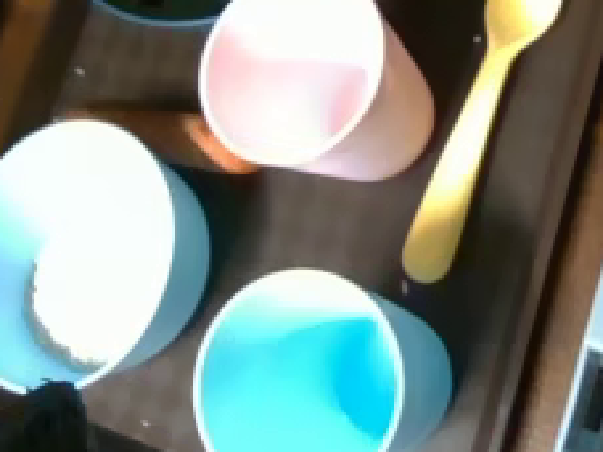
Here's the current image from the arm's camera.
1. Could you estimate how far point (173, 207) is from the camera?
around 383 millimeters
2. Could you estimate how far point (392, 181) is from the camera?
around 383 millimeters
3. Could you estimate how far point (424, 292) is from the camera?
around 367 millimeters
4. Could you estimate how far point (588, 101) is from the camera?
around 341 millimeters
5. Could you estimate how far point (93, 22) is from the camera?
around 485 millimeters
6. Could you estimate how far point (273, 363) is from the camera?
around 337 millimeters
